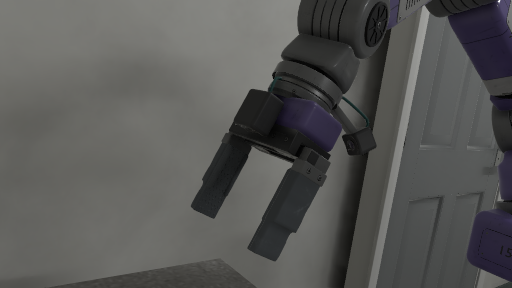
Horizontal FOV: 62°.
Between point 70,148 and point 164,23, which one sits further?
point 164,23

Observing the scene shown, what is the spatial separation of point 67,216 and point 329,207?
34.76 inches

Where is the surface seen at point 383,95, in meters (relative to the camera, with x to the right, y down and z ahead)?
(0.433, -0.165, 1.439)

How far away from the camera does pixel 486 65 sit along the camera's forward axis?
67.0cm

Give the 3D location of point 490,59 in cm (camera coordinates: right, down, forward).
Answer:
(36.4, -13.1, 65.8)

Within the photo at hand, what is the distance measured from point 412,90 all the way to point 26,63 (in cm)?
108.9

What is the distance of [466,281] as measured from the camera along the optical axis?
6.328 feet

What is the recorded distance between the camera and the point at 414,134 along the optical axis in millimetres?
1443

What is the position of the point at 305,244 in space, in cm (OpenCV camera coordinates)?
(17.3, 35.1, 148.2)

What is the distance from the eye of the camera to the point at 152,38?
3.313 feet

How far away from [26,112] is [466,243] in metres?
1.778

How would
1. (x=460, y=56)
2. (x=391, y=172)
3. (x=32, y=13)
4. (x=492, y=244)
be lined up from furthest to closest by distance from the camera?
(x=460, y=56)
(x=391, y=172)
(x=32, y=13)
(x=492, y=244)

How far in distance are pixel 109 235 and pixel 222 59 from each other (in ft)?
1.754

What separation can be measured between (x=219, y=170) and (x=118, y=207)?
2.311ft

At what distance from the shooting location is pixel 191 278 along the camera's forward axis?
2.006ft

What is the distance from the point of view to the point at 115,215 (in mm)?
1047

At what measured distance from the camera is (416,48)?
132.5cm

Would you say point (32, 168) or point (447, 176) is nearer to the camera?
point (32, 168)

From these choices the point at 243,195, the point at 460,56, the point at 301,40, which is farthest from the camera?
the point at 460,56

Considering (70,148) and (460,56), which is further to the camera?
(460,56)

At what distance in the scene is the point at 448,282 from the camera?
1833mm

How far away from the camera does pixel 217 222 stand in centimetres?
123.6

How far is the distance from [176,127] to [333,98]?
76.3 centimetres
